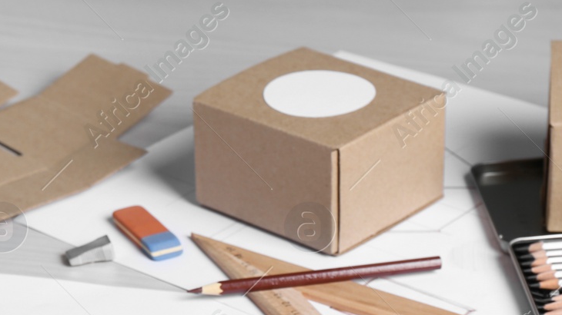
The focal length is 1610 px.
> Need to know how long the brown wooden pencil is before moving on. Roughly is fine.
Approximately 171 mm.
> Tell me the distance from the camera to the cardboard box with white circle label at <318, 149>. Roughly is fine.
Approximately 1068 mm.
> For a two-finger grasp, how wide is the cardboard box with white circle label at <318, 149>? Roughly is fine.
Approximately 137 mm.
> Before I do anything, I need to know how wide the brown wooden pencil is. Roughly is fine.
Approximately 8 mm.
